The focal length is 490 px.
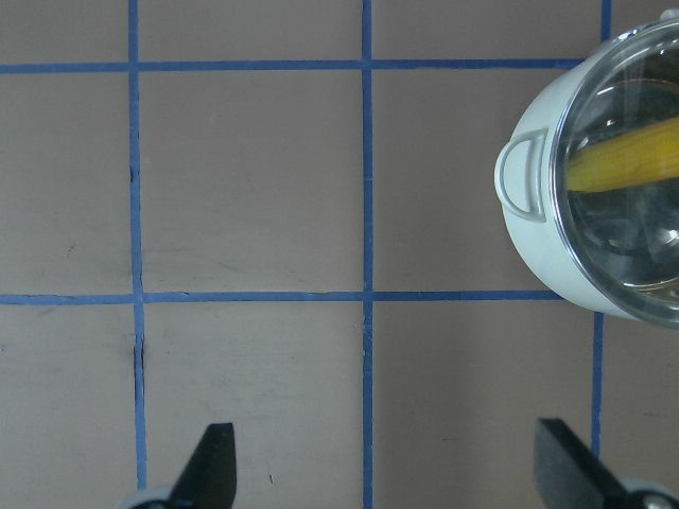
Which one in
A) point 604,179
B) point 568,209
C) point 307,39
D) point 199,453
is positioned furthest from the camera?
point 307,39

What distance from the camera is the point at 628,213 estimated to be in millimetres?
457

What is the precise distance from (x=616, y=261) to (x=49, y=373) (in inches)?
22.88

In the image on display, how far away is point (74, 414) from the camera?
0.52 meters

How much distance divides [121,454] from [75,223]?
249 mm

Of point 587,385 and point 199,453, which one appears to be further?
point 587,385

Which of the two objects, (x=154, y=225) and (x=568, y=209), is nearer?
(x=568, y=209)

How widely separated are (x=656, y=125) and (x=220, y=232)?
417mm

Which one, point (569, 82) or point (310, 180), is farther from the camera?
point (310, 180)

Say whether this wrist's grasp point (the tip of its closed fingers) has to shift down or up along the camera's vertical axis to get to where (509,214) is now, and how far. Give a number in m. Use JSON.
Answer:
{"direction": "up", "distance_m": 0.094}

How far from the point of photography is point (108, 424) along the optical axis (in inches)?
20.42

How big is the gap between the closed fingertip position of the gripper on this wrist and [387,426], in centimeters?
37.8

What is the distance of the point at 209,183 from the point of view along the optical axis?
0.51 meters

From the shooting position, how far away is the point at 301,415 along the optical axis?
0.52 meters

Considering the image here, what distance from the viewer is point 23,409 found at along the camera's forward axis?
518 mm

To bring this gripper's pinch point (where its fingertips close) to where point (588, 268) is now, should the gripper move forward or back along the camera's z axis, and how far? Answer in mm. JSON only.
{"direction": "forward", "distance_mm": 212}

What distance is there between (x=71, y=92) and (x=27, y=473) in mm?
406

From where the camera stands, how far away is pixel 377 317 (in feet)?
1.68

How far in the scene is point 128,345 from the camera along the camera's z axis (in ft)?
1.69

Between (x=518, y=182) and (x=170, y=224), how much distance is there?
341 mm

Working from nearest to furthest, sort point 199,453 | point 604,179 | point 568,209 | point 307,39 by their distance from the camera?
point 199,453
point 568,209
point 604,179
point 307,39

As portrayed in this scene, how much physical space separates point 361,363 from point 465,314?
12.0cm

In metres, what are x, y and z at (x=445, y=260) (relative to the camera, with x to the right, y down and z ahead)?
(0.105, 0.007, 0.508)

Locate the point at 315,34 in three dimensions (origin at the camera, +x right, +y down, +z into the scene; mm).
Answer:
(-29, -223, 499)

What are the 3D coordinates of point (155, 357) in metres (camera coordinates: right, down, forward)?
(-0.198, 0.110, 0.515)

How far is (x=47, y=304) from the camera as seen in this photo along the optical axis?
513mm

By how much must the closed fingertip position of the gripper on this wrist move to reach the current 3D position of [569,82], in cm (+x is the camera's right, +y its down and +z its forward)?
(16.5, -19.3, 22.4)
